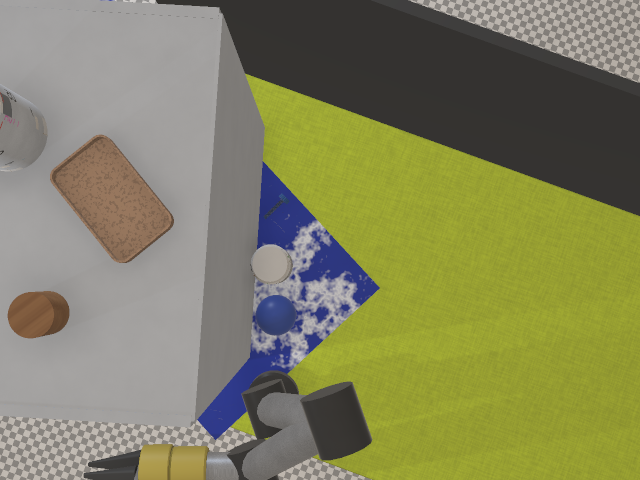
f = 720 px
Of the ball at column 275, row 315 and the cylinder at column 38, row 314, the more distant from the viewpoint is the ball.
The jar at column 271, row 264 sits 109.9 cm from the camera.
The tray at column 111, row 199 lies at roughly 67.9 cm from the camera.
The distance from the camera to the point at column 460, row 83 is 135.4 cm.
